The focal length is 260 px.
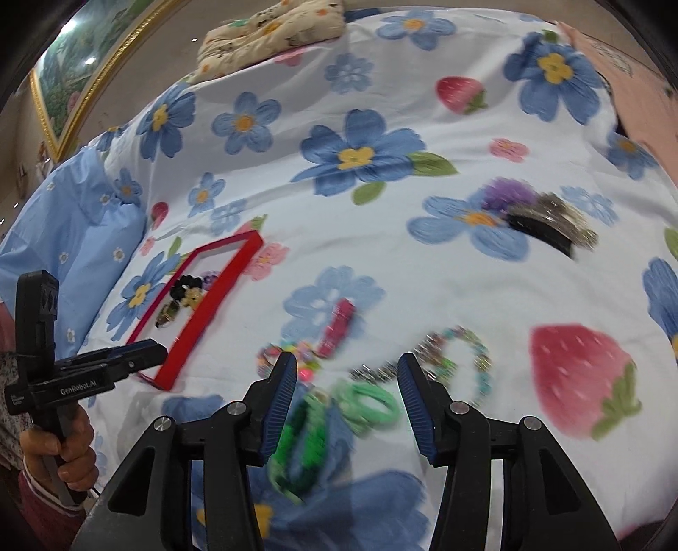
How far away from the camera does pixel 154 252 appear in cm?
60.9

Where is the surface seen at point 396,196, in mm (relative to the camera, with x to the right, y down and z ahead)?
(79, -144, 374)

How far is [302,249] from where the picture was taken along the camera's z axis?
14.14 inches

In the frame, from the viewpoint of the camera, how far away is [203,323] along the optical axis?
0.313 meters

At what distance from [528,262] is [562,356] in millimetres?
105

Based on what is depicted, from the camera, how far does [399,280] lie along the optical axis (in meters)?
0.260

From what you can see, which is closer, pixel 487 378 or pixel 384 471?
pixel 384 471

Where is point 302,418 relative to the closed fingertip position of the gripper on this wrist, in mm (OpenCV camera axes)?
(-33, 59, 48)

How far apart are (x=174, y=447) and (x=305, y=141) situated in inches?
24.31

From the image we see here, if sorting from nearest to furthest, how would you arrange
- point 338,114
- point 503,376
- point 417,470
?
point 417,470
point 503,376
point 338,114

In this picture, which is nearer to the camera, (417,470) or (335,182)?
(417,470)

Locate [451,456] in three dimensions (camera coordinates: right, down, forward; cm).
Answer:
(3.1, 4.8, 6.0)

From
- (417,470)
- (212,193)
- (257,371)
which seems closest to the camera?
(417,470)

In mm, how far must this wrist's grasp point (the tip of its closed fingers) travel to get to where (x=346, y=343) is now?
103

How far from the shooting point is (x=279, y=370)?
0.339 ft

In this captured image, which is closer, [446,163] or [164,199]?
[446,163]

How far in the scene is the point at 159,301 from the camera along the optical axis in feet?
1.395

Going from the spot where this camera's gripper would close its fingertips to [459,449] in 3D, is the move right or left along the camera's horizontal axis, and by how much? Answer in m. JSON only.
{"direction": "right", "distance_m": 0.030}

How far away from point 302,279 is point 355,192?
0.192 m

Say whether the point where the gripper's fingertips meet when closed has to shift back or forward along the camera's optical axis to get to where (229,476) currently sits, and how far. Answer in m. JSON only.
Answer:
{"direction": "back", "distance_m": 0.080}

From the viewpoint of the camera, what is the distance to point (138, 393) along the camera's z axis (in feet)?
0.779

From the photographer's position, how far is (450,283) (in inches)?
9.22

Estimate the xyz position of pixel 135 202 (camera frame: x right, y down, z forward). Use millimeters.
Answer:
(-761, -323, 684)

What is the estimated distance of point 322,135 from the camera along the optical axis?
52.0cm

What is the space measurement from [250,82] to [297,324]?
0.592 metres

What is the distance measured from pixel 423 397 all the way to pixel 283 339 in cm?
19.9

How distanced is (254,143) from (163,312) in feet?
1.435
